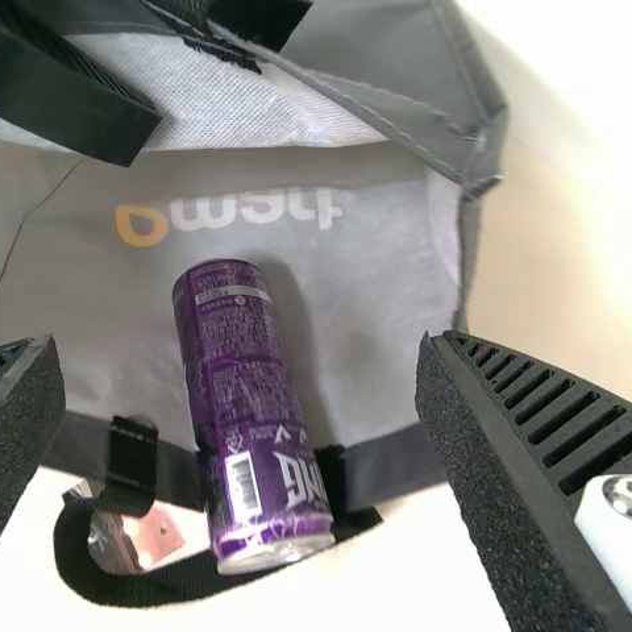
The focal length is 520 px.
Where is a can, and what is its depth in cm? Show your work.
Position in the image: (245, 395)
Edge pixels: (192, 422), (299, 405)
Apparent span = sqrt((299 - 192)**2 + (422 - 405)**2) = 108 px
True span ~ 5.2 cm
Depth = focal length * true span / apparent span = 520 * 5.2 / 108 = 25.0 cm
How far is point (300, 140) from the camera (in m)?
0.184
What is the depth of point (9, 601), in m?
0.305
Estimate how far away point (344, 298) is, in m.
0.311
